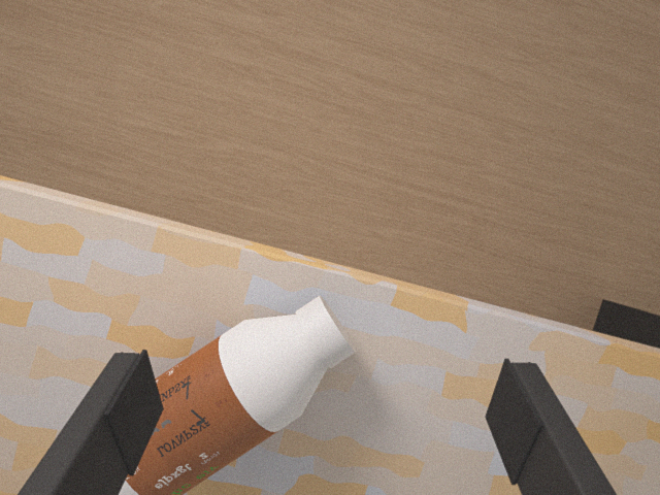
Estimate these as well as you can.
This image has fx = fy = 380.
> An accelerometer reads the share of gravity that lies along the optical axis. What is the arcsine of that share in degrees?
83 degrees.
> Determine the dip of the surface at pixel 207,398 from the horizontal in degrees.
25 degrees.
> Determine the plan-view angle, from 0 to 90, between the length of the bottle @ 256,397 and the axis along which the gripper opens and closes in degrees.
35 degrees.
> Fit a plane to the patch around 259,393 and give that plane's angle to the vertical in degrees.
87 degrees.
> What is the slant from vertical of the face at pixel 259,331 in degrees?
23 degrees.
